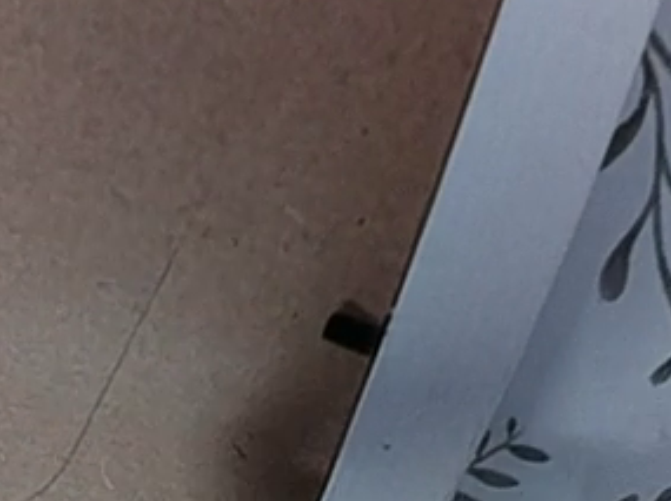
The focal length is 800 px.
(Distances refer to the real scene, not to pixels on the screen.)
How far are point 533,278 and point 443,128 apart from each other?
0.021m

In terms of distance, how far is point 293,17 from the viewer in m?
0.094

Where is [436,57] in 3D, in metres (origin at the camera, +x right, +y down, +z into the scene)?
(0.012, -0.022, 0.091)

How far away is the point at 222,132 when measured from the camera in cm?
10.1

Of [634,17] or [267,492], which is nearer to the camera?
[634,17]

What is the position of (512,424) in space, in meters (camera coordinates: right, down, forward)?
(0.024, 0.024, 0.105)

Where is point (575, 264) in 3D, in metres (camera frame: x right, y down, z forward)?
(0.030, 0.002, 0.096)

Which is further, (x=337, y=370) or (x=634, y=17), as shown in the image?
(x=337, y=370)

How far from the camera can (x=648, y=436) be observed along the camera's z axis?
10.0 cm

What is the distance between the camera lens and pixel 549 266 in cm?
8.7

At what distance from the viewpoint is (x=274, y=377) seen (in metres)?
0.108

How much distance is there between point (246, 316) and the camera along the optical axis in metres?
0.107

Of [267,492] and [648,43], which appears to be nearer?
[648,43]

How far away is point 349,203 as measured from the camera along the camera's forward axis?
99mm

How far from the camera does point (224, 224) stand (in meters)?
0.104

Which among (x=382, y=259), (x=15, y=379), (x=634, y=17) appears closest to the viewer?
(x=634, y=17)

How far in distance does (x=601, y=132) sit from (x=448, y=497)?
4.9cm

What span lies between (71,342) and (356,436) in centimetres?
4.6

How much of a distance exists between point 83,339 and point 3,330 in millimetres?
15

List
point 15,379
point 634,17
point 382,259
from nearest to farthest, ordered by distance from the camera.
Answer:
1. point 634,17
2. point 382,259
3. point 15,379

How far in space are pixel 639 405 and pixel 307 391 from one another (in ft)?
0.145

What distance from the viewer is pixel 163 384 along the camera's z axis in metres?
0.114

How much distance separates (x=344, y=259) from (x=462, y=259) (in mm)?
18
